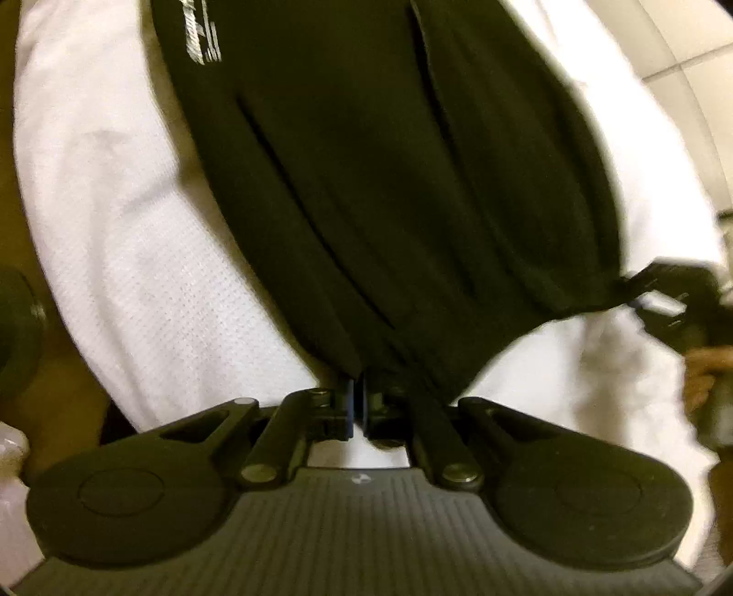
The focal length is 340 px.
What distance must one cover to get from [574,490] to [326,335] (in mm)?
114

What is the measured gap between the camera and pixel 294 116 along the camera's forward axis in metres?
0.139

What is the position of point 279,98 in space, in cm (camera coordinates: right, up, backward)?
(-3.9, 9.2, -13.5)

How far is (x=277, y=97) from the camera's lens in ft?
0.441

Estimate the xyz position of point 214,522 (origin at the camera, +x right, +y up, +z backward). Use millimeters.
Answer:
(-25, -37, -43)

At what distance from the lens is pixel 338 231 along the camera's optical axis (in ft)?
0.496

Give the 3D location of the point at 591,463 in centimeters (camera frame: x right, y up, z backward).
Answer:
(4.6, -3.3, -5.2)

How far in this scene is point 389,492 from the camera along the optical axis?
55mm

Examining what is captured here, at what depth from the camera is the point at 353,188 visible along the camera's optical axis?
15.2 centimetres

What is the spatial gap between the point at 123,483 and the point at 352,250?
0.423 feet

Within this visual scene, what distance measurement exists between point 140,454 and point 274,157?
0.127 metres

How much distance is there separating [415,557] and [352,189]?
143mm

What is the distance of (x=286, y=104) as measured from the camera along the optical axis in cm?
13.6

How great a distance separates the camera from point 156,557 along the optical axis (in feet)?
0.111

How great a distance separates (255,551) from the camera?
40mm

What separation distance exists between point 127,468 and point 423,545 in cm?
5.7

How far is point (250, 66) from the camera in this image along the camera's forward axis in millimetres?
128

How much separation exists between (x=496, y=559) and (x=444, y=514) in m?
0.013
